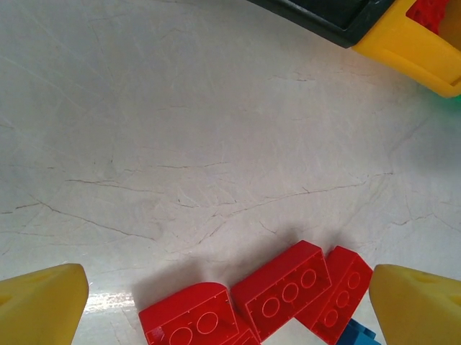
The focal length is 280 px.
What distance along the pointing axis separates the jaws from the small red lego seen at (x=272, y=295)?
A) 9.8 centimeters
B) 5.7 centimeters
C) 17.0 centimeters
B) 5.7 centimeters
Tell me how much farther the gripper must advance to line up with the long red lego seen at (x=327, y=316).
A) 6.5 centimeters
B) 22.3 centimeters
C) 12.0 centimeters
A) 6.5 centimeters
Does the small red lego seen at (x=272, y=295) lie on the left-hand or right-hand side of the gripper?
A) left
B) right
B) right
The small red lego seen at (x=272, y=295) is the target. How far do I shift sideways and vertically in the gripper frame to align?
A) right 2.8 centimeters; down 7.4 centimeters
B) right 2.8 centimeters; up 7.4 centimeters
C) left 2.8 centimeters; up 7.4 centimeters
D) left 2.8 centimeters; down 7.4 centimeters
A) right 2.8 centimeters; down 7.4 centimeters
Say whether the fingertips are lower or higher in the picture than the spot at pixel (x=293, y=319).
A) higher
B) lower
A) higher
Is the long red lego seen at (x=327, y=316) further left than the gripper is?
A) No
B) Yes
A) No
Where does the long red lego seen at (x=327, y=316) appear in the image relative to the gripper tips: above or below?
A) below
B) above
A) below
